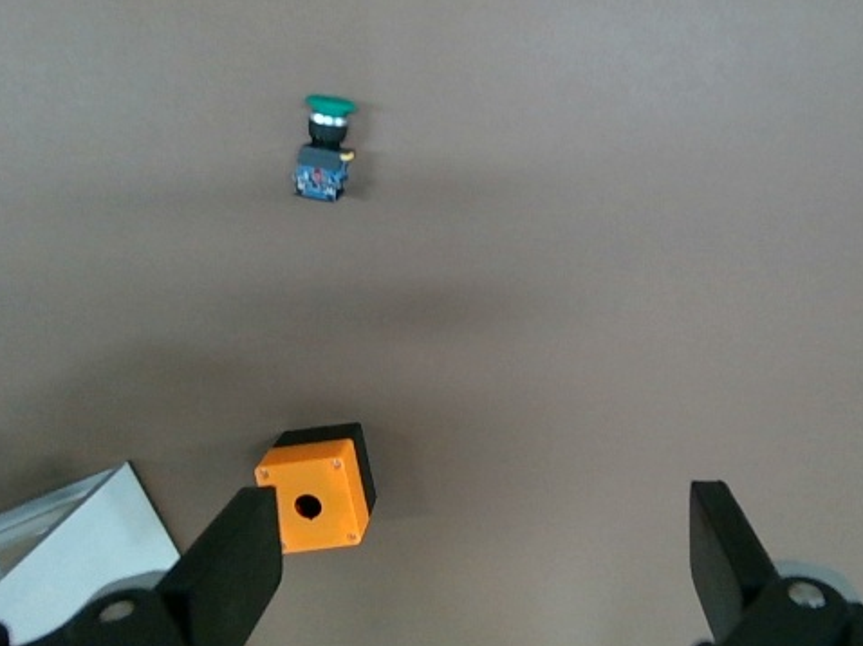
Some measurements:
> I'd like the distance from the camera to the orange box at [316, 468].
Around 552 millimeters.
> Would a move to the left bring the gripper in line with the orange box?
Yes
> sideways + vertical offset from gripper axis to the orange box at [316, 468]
156 millimeters to the left, then 164 millimeters down.
